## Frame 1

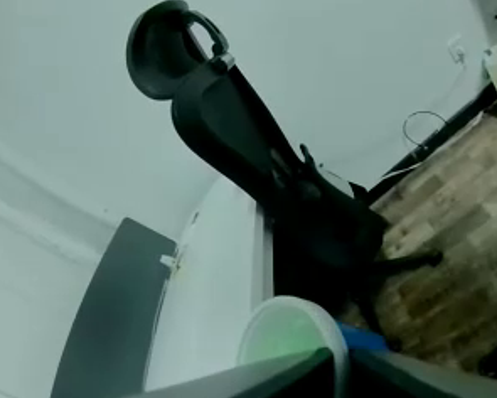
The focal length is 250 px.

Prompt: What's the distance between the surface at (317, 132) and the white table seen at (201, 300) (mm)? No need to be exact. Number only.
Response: 847

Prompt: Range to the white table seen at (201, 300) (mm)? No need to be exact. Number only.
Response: 576

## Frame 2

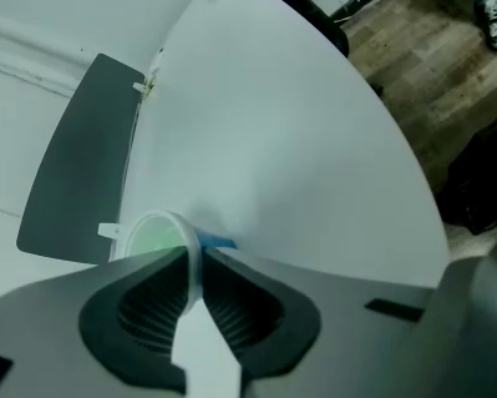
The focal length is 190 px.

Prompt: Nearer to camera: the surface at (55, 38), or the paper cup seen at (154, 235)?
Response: paper cup seen at (154, 235)

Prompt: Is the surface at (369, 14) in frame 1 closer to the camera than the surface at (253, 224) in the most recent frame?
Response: Nope.

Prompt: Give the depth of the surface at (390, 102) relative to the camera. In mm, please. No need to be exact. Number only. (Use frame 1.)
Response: 992

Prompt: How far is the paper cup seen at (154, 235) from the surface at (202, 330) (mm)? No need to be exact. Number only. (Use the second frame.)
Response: 138

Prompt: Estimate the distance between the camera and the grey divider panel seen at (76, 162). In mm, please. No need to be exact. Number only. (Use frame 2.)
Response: 379

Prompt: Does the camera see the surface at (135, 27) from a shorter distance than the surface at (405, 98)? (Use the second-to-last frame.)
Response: Yep.

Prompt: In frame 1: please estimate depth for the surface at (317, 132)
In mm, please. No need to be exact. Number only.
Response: 1100

